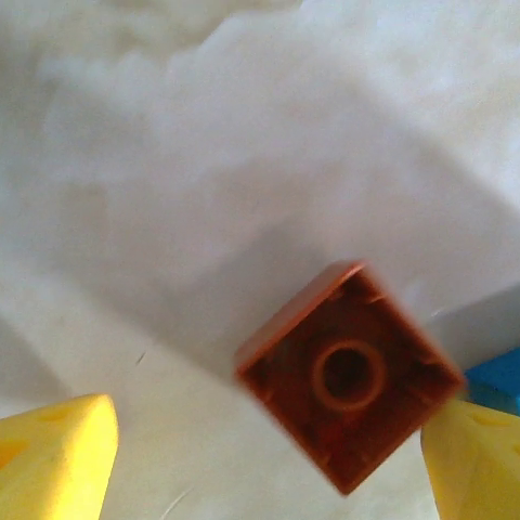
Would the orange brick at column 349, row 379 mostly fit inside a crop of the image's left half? no
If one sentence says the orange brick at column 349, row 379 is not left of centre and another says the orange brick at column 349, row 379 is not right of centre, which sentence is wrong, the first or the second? the second
